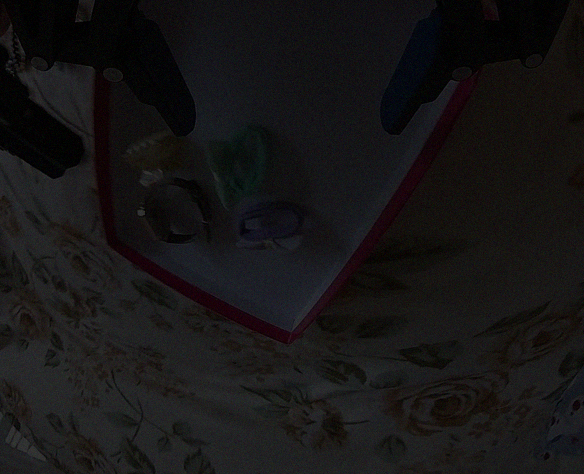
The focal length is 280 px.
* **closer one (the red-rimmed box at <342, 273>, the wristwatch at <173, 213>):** red-rimmed box
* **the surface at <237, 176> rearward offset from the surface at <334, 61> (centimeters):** 4.6
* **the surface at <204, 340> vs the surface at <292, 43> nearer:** surface at <292, 43>
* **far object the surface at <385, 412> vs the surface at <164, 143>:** surface at <385, 412>
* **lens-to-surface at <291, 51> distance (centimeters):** 12.9
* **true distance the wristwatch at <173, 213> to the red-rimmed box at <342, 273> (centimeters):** 14.7
